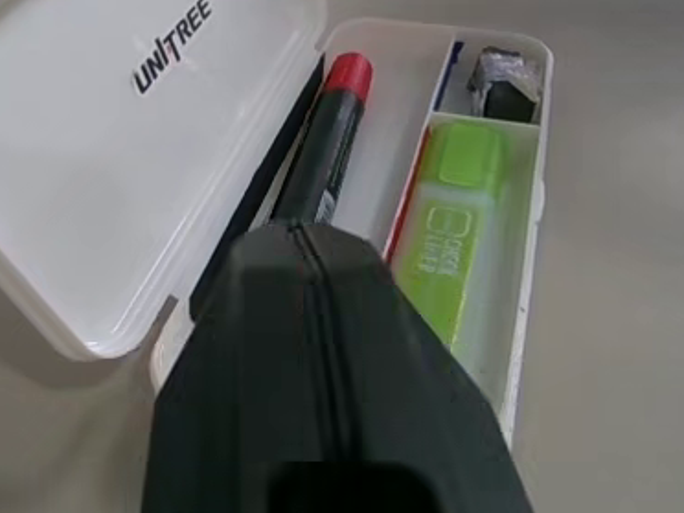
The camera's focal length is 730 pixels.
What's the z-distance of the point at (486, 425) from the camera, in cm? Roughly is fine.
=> 7
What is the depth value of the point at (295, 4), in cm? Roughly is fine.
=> 28
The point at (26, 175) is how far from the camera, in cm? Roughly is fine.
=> 16
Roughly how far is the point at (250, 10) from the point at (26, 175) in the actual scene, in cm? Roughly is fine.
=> 12
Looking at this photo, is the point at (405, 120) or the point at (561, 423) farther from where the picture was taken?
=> point at (405, 120)
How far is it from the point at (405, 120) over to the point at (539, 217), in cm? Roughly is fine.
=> 7
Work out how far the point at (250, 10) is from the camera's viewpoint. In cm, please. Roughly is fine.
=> 25
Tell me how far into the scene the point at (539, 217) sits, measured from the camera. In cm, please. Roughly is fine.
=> 23
